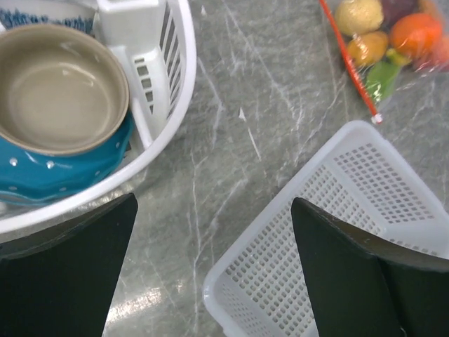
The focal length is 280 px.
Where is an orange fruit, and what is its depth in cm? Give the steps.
Location: (415, 34)
Edges: (398, 21), (434, 47)
Apparent span = √((434 - 398)² + (47 - 21)²) = 44 px
Physical span ≈ 7.8 cm
Distance = focal length × physical span / apparent span = 280 × 7.8 / 44 = 49.6 cm
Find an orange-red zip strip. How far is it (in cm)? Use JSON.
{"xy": [348, 60], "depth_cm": 49.2}
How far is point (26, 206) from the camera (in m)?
0.315
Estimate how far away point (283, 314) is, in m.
0.448
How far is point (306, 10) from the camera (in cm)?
53.1
